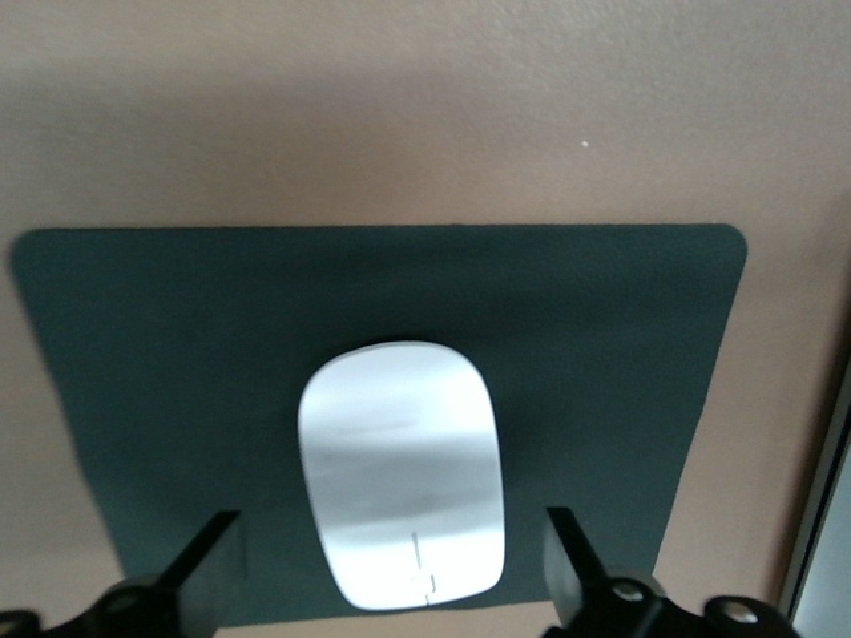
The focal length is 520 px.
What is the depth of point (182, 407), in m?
0.160
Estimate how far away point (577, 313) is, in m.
0.159
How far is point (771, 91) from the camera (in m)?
0.136
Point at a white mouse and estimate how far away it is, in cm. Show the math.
Pixel: (400, 465)
Edge pixels: (307, 491), (499, 459)
Apparent size = √((499 − 307)² + (491 − 459)²) = 195 px
True size ≈ 5.8 cm
Depth = focal length × true size / apparent size = 520 × 5.8 / 195 = 15.5 cm
